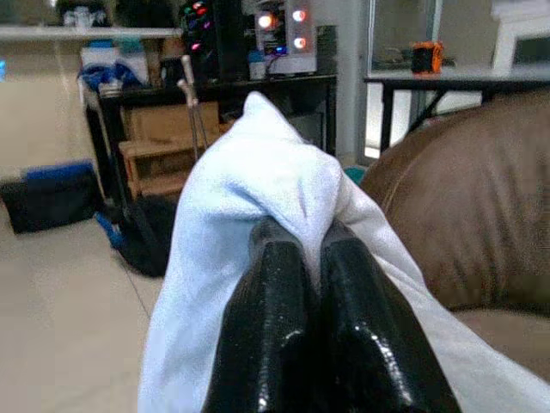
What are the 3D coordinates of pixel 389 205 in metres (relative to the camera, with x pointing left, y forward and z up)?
(-0.169, 0.512, -0.002)

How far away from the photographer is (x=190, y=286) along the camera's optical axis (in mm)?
117

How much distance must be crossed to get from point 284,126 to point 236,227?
5.0cm

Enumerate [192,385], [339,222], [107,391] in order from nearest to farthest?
[339,222]
[192,385]
[107,391]

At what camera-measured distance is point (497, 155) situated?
50.8 cm

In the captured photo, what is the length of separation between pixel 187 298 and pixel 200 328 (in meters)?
0.01

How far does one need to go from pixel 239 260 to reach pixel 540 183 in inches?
21.64

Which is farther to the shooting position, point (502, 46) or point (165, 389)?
point (502, 46)

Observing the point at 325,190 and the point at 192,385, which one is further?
the point at 192,385

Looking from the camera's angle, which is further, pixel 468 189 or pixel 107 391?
pixel 107 391

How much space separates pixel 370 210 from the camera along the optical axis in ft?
0.40

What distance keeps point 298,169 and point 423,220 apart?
46.5 centimetres

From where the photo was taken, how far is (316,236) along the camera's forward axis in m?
0.08

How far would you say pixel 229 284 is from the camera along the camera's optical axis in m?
0.11

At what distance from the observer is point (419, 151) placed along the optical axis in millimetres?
531

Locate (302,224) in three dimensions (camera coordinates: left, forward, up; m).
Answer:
(-0.006, 0.081, -0.005)

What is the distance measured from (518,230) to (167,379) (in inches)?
21.44

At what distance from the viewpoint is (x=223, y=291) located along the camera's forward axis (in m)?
0.11

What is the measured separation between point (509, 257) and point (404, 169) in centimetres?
19.9

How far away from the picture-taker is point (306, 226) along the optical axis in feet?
0.27

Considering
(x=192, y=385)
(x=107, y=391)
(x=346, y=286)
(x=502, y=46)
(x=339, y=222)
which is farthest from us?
(x=502, y=46)

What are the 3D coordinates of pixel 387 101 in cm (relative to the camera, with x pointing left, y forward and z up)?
(-32.4, 100.2, 29.5)

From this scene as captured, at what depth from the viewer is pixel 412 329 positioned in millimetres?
62
